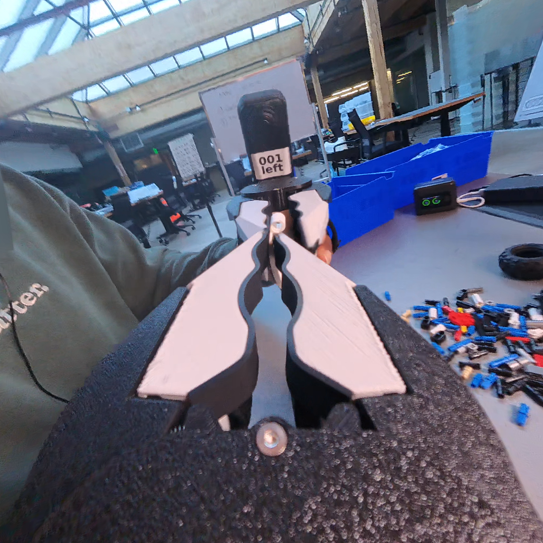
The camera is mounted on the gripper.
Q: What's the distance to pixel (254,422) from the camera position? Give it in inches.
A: 10.5 in
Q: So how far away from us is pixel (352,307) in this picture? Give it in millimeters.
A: 88 mm
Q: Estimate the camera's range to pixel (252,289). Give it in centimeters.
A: 10.1 cm
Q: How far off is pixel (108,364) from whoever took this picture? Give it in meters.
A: 0.071 m
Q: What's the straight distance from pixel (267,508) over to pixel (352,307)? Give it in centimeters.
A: 5.7 cm
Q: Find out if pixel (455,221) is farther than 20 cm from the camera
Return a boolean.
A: true
